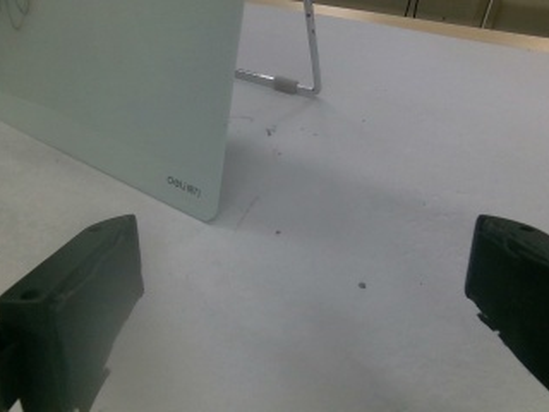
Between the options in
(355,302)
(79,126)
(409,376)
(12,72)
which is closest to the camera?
(409,376)

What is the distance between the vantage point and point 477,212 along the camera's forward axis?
0.622ft

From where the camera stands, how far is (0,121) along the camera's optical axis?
26.6cm

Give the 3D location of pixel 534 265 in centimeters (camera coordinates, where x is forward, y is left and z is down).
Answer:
(7.4, -5.1, 1.2)

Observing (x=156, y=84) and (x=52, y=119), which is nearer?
(x=156, y=84)

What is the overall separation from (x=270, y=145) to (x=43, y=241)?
0.14 meters

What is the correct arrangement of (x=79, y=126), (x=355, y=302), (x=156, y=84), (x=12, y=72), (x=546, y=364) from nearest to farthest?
1. (x=546, y=364)
2. (x=355, y=302)
3. (x=156, y=84)
4. (x=79, y=126)
5. (x=12, y=72)

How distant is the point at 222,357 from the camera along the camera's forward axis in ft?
0.45

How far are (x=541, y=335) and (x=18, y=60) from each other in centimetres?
29.2

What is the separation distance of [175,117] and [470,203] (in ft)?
0.51

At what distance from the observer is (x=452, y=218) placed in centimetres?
18.6

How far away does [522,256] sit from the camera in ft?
0.25

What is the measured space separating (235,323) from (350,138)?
0.476ft

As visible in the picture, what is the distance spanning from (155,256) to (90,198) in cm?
6.2

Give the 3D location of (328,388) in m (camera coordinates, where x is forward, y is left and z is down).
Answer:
(0.127, -0.019, 0.063)

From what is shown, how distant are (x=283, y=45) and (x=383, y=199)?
0.23 m

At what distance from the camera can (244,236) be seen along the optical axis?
18.0 centimetres

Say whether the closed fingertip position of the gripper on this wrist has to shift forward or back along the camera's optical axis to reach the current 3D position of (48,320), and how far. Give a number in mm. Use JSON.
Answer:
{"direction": "back", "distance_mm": 54}

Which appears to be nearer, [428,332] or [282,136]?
[428,332]

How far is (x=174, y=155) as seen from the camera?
18.4 centimetres

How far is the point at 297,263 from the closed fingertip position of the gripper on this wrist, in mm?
58

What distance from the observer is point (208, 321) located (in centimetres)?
14.6

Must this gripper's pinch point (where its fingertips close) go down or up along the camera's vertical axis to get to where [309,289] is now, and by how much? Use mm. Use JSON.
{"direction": "down", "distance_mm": 28}

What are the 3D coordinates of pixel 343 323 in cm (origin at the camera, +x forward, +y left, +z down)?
(14.5, -2.7, 4.6)

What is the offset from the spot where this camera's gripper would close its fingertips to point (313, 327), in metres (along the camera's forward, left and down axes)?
(0.032, -0.007, 0.040)

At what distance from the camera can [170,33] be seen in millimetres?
164

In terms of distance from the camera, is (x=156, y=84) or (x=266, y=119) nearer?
(x=156, y=84)
